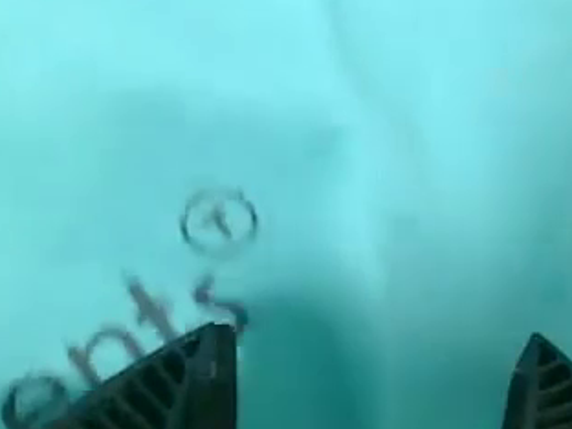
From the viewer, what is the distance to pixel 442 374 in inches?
5.63

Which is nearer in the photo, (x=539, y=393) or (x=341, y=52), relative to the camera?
(x=539, y=393)

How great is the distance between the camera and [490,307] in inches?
5.57

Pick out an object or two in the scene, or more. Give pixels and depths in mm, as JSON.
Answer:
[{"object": "teal shirt", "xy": [239, 50], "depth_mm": 138}]

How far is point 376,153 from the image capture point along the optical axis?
5.35 inches

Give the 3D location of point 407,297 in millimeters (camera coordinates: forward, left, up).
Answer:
(140, -21, -14)

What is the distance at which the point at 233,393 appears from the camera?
0.407 ft

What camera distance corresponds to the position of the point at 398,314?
141mm

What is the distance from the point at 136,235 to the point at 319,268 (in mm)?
31

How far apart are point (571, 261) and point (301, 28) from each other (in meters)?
0.061

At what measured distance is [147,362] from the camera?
0.118 metres

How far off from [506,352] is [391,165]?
39 millimetres

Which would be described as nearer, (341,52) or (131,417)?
(131,417)

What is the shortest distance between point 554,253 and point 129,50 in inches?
3.12

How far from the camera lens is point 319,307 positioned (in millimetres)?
140

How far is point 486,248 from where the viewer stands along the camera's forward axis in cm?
14.0

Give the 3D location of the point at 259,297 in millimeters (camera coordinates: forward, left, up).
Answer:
(139, 4, -14)
